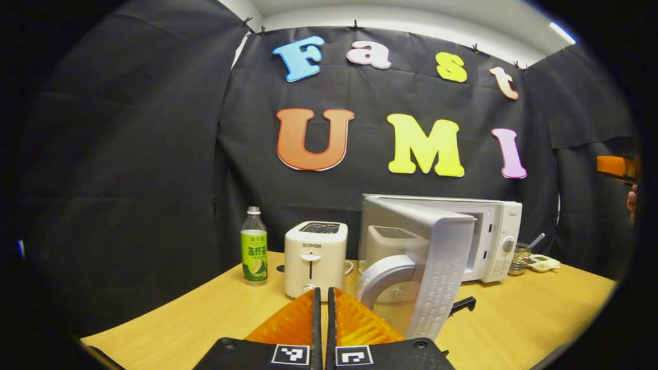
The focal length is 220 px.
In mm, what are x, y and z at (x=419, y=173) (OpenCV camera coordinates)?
(366, -59, 800)

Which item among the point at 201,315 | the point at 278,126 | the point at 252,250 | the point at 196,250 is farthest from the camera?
the point at 278,126

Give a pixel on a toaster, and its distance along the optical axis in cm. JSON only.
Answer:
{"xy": [315, 256], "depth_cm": 36.0}

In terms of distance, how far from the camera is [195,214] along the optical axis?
68.2cm

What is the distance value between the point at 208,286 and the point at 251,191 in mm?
483

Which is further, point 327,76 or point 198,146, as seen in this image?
point 327,76

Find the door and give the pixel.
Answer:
(434,268)

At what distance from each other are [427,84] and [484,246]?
0.852 meters

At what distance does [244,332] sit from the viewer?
9.06 inches

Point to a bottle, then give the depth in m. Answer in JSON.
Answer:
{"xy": [253, 247], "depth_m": 0.406}

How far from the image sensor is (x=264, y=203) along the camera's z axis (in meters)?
0.788

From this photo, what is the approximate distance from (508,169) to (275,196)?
1.051 metres

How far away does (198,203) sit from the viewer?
2.302ft

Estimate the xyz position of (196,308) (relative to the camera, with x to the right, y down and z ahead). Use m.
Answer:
(-0.243, 0.248, 0.261)

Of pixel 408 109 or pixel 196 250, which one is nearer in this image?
pixel 196 250

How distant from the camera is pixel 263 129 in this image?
819mm

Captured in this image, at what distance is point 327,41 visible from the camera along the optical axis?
2.928 feet

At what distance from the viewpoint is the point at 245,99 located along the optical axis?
0.834m

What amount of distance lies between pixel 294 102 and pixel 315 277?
78.3 centimetres

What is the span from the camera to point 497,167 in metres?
0.737
